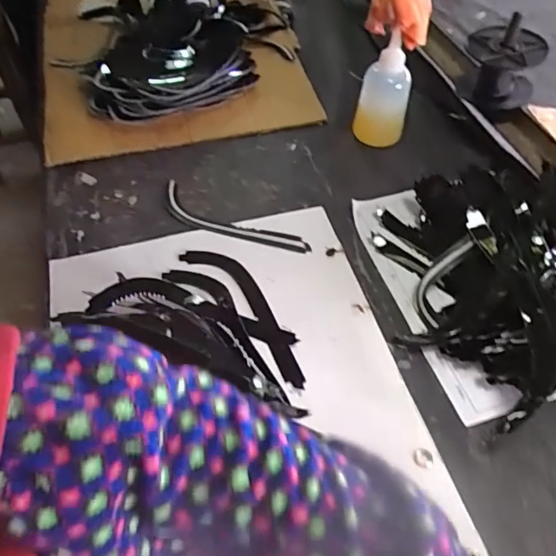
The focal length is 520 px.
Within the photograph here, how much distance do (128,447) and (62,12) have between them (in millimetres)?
1069

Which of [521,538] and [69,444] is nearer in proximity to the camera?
[69,444]

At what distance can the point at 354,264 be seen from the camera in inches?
22.68

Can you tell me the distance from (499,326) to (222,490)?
314 mm

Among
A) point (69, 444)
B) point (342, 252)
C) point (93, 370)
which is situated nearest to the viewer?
point (69, 444)

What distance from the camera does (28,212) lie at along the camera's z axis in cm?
188.6

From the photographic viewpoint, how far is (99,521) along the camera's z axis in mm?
240

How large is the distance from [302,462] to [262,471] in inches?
1.09

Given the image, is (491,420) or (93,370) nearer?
(93,370)

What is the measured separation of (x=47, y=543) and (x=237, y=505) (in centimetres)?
9.1

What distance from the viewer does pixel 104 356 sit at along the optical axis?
25.3cm

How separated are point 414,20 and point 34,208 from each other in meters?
1.659

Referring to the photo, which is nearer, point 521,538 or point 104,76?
point 521,538

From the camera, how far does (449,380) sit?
0.492m

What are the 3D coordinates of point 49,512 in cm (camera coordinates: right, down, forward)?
(-10.1, 10.3, 23.1)

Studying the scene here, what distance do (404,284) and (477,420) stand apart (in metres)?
0.163

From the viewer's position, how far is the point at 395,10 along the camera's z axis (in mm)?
586

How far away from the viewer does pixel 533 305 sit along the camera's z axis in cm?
47.2

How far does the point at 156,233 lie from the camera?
61.2cm

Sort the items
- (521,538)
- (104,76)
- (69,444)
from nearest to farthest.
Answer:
(69,444)
(521,538)
(104,76)

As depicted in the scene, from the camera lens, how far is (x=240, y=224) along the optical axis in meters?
0.617

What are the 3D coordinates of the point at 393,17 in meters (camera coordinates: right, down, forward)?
(0.132, -0.297, 0.596)

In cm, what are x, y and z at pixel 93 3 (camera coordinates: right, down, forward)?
(-37.1, -55.2, 104.9)
